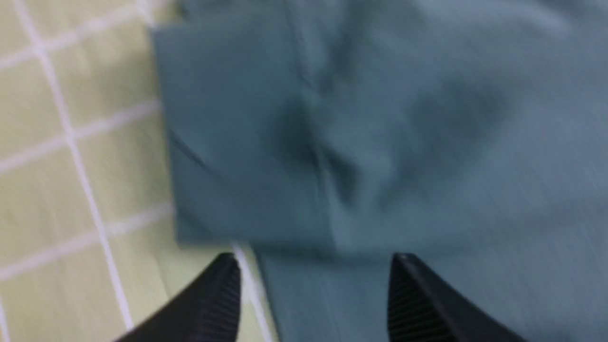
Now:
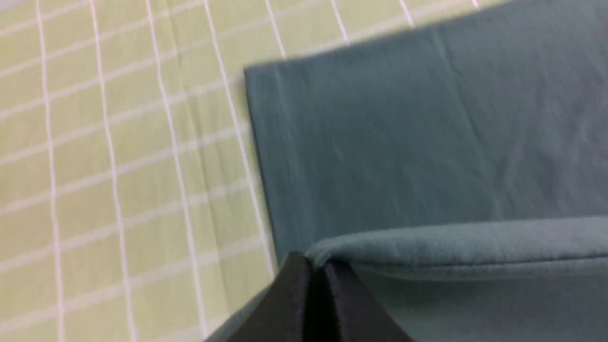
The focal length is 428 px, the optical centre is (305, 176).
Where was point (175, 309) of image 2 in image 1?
out of view
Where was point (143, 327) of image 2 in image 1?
out of view
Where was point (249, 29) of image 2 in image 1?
out of view
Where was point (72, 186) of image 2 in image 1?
out of view
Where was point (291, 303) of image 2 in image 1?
on the gripper
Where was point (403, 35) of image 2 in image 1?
out of view
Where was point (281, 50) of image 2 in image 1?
out of view
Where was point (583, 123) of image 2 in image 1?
out of view
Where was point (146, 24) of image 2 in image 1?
out of view
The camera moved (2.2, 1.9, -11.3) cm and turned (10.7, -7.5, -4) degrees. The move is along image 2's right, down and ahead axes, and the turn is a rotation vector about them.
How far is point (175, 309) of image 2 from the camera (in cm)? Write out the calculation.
In image 1: out of view, so can't triangulate
Depth ≈ 26.7 cm
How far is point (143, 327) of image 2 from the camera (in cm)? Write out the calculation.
In image 1: out of view, so can't triangulate
Depth ≈ 26.7 cm
